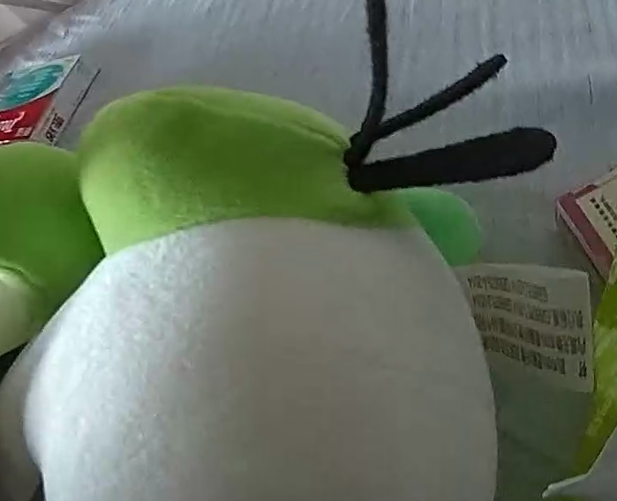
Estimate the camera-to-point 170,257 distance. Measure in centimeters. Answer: Approx. 8.8 cm
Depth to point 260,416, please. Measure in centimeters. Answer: Approx. 7.4 cm
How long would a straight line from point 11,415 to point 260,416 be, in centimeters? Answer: Approx. 6.1 cm
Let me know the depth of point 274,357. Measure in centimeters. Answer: Approx. 7.8 cm
